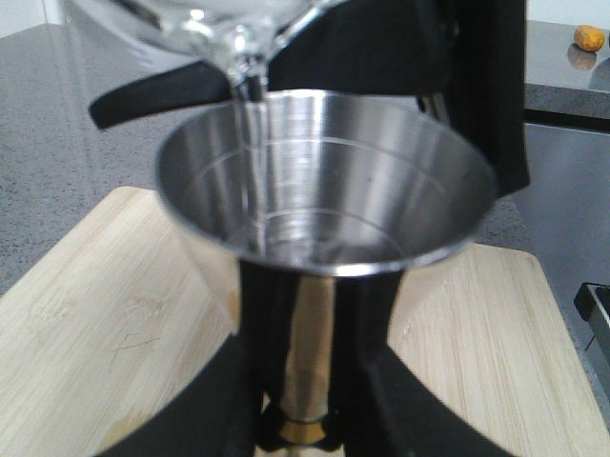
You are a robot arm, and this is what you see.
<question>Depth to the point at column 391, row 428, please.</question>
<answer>about 6.7 cm</answer>
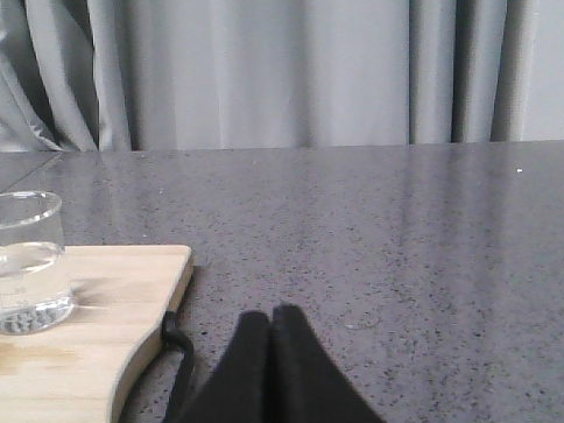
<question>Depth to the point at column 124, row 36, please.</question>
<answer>about 68.1 cm</answer>
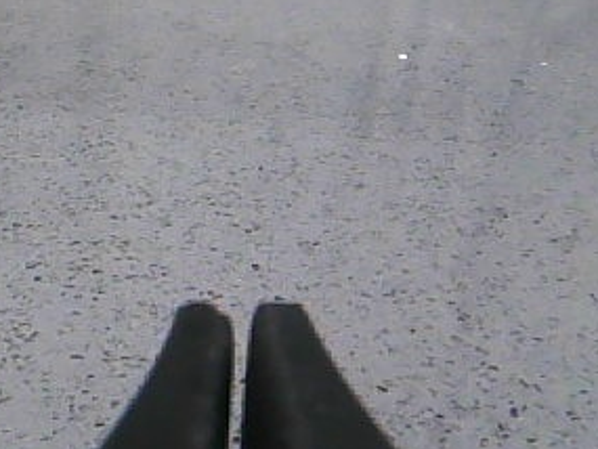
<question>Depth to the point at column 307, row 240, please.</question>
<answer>about 34.3 cm</answer>
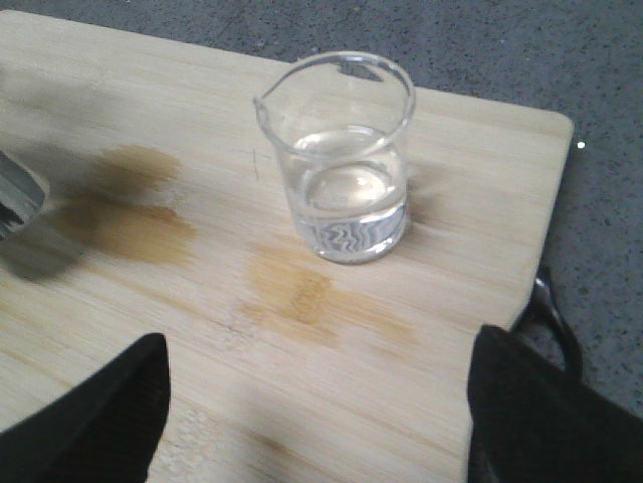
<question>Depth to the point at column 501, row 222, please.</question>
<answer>about 19.1 cm</answer>
